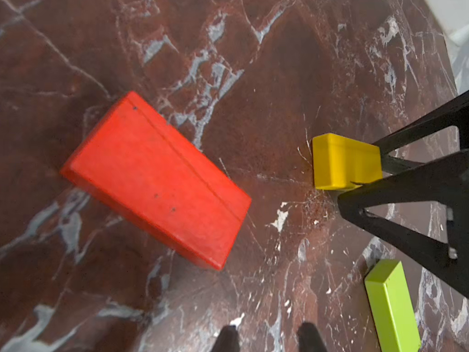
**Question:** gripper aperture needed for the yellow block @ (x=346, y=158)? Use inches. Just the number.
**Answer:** 1.1

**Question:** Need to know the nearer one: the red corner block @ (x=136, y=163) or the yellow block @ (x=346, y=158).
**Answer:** red corner block

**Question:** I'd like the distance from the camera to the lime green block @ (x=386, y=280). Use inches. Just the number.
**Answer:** 7.8

